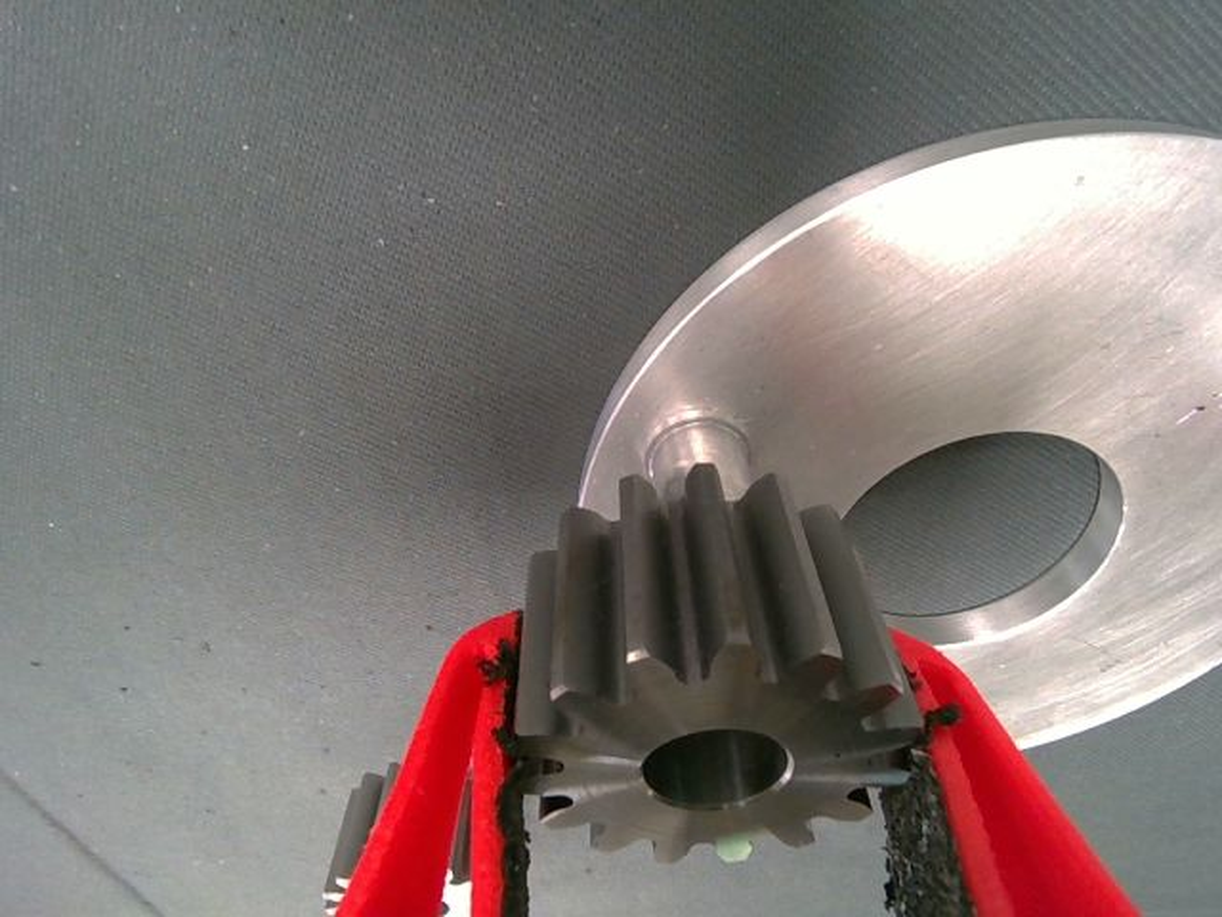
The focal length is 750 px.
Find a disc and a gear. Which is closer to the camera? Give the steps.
Disc: at (1003, 281), depth ≈ 9.8 cm
Gear: at (715, 692), depth ≈ 7.0 cm
Depths: 7.0 < 9.8
Answer: gear
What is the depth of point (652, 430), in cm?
11.0
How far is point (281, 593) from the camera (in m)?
0.138
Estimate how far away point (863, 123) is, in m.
0.092
